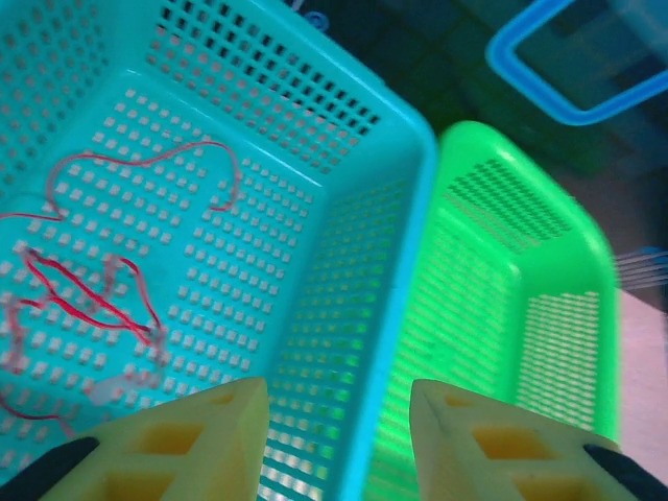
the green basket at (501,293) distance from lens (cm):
47.1
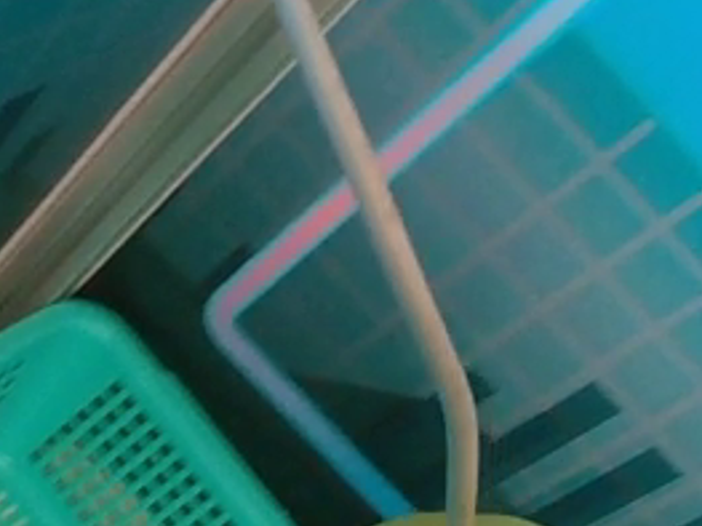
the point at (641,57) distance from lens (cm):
39.8
